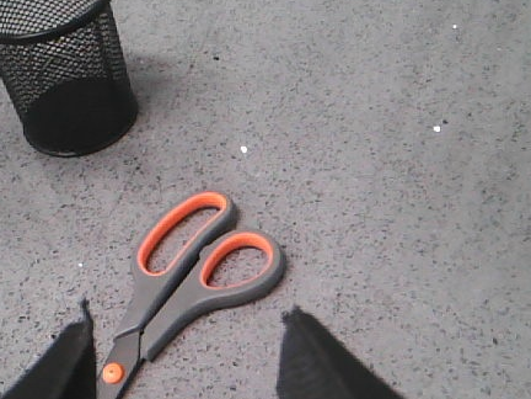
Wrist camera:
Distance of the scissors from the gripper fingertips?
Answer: ~19.7 cm
